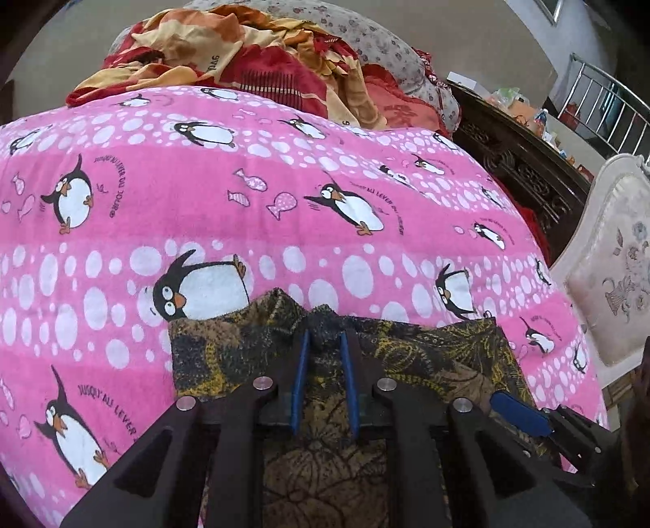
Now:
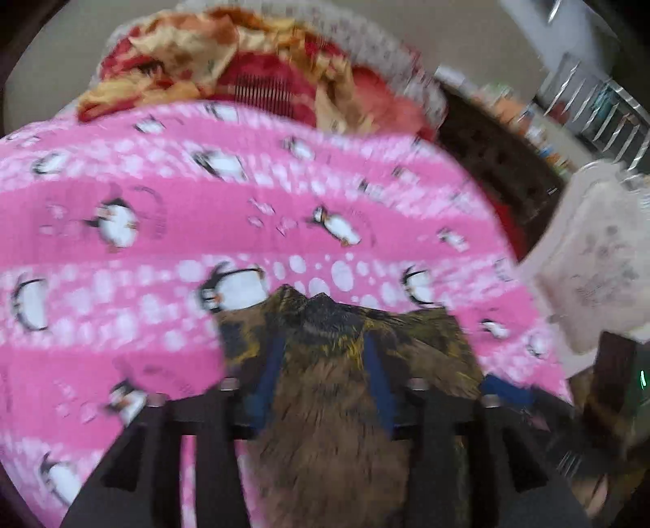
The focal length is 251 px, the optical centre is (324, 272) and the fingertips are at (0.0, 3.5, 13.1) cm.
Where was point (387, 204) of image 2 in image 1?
[415, 189]
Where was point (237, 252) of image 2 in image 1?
[210, 239]
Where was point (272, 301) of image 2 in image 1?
[255, 310]
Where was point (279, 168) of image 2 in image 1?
[280, 141]
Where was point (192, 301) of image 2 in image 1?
[145, 302]
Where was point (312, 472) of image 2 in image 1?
out of view
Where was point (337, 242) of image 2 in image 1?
[353, 228]
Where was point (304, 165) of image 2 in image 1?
[311, 142]
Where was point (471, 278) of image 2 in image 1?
[513, 281]
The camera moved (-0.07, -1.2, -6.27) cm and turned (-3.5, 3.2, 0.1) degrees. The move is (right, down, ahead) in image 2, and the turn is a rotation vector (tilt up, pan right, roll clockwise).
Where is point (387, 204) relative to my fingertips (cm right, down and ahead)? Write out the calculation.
In image 1: (415, 189)
Lens distortion: too large to triangulate
Estimated depth ≈ 28.6 cm
Right of the camera ≈ 7.6 cm
Down from the camera ≈ -8.1 cm
Offset = (right, down, depth) − fingertips = (7.6, -8.1, 28.6) − (0.0, 3.5, 13.1) = (7.6, -11.6, 15.5) cm
Between the fingers? no
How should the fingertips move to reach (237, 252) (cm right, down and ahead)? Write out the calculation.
In image 1: (210, 239)
Lens distortion: small
With the camera's turn undone = (210, 239) rotated by (3.5, -3.2, -0.1) degrees = (191, 222)
Disparity in x = 191 − 237 = -46 px
Pixels from centre = 191 − 324 = -133 px
Depth = (focal length × move right − pixels from centre × move ahead) ÷ disparity = (251 × (-0.07) − (-133) × (-6.27)) ÷ (-46) = (-17.57 − 833.91) ÷ (-46) = -851.48 ÷ (-46) = 18.5 cm
Right of the camera ≈ -6.7 cm
Down from the camera ≈ -1.5 cm
Offset = (right, down, depth) − fingertips = (-6.7, -1.5, 18.5) − (0.0, 3.5, 13.1) = (-6.7, -5.0, 5.4) cm
Between the fingers? no
